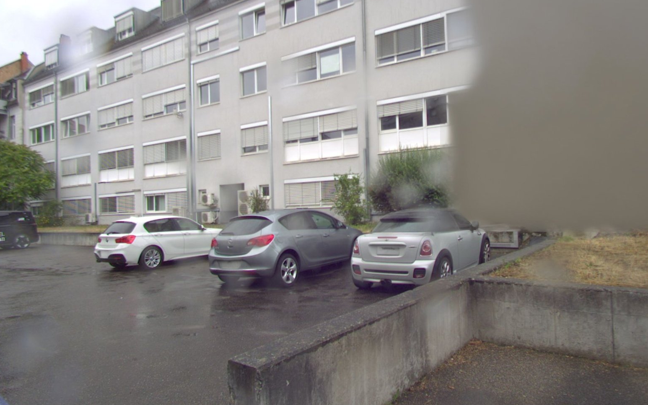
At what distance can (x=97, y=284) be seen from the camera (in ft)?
97.9

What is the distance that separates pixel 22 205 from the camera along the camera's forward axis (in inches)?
1294

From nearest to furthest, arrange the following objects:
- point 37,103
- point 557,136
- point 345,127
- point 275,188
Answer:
point 557,136, point 345,127, point 275,188, point 37,103

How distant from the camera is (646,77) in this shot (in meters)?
13.2

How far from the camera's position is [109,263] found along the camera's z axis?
1197cm

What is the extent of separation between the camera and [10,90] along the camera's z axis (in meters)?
39.1

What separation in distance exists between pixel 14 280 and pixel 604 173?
57.2ft

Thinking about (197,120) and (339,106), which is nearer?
(339,106)

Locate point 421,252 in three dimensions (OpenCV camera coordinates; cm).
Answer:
(147, 73, 631)

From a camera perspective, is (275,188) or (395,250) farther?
(275,188)

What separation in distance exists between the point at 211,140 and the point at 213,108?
1747 mm

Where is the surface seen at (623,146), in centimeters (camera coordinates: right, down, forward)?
(972, -176, 1355)

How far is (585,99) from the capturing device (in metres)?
14.1

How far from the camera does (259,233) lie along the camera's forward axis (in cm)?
784

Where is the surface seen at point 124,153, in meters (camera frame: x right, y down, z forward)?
(-13.56, -3.25, 28.32)

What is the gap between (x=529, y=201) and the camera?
15.1 meters

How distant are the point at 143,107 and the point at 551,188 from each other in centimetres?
2409

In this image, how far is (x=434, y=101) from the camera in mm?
20116

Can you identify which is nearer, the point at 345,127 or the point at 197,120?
the point at 345,127

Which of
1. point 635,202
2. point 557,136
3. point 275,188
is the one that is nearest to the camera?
point 635,202

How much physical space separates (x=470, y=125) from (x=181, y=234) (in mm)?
11367

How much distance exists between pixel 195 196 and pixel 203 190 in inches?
24.9

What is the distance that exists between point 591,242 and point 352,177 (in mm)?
12110
